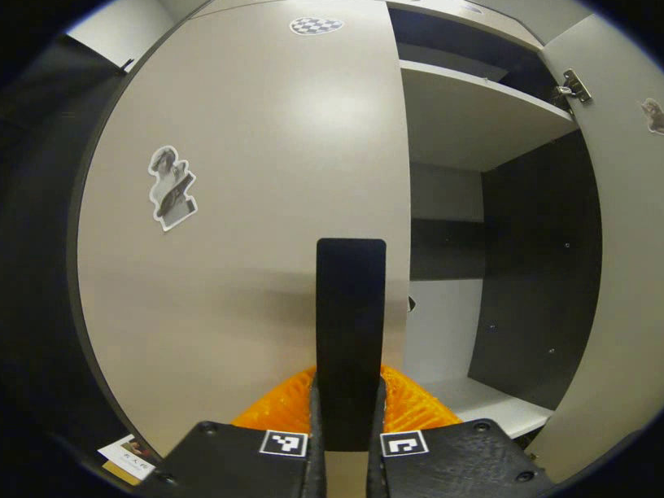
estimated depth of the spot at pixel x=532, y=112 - 7.3 in
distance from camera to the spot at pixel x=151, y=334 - 5.3 in
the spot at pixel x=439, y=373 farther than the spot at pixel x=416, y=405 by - 13.8 in
